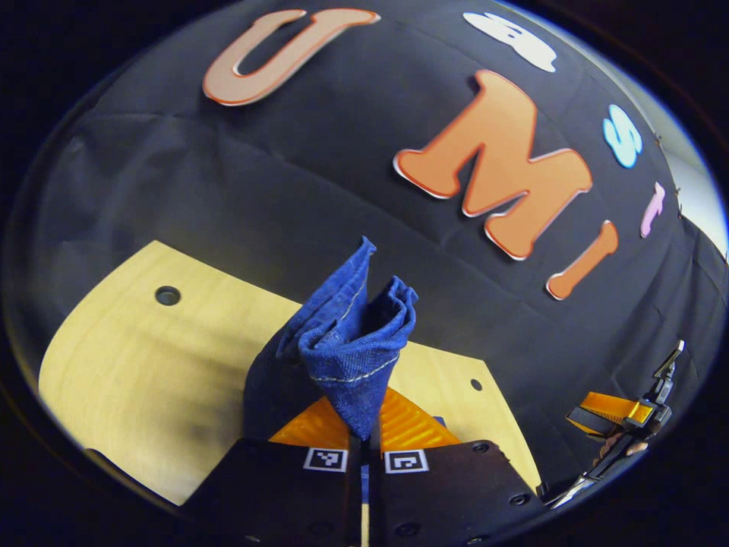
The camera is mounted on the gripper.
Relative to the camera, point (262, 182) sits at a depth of 0.39 m.
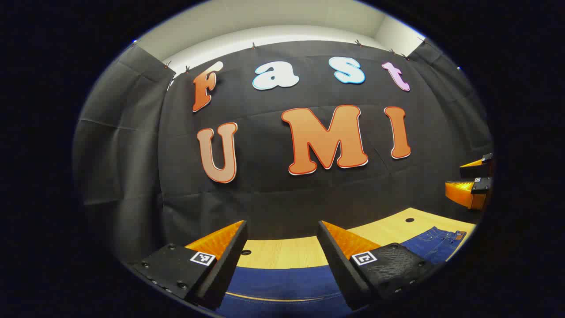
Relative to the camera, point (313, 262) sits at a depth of 0.27 m.
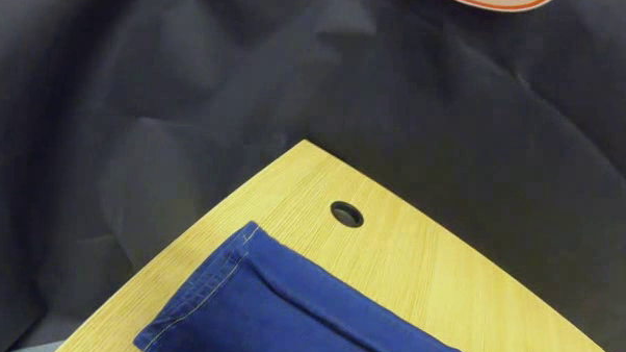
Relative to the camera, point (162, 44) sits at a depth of 0.53 m.
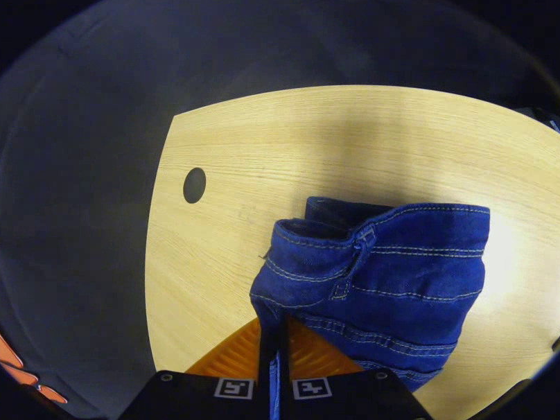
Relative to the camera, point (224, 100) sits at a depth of 0.45 m.
